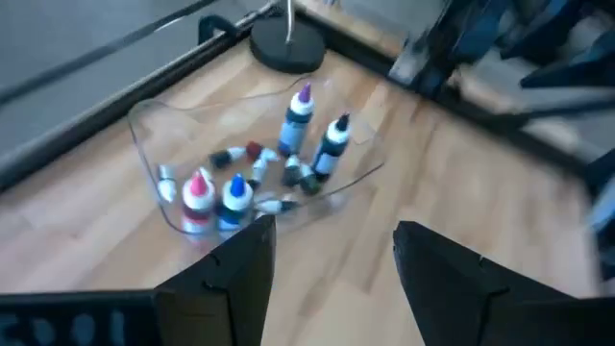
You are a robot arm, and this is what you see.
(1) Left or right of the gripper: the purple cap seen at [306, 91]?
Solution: left
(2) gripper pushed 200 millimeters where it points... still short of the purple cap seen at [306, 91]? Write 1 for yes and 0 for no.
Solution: 1
